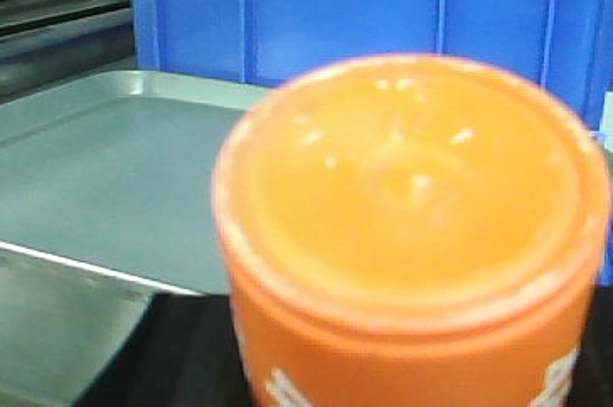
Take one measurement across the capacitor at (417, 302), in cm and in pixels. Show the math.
True span ~ 3.8 cm
Edge pixels: (231, 302), (590, 302)
Span in pixels = 590 - 231 = 359 px
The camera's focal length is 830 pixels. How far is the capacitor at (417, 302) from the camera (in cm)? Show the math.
Depth = focal length * true span / span in pixels = 830 * 3.8 / 359 = 8.8 cm
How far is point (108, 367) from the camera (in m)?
0.095
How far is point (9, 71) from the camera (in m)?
0.594
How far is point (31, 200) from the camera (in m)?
0.408
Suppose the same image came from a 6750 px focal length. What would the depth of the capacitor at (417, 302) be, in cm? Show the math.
Depth = focal length * true span / span in pixels = 6750 * 3.8 / 359 = 71.4 cm
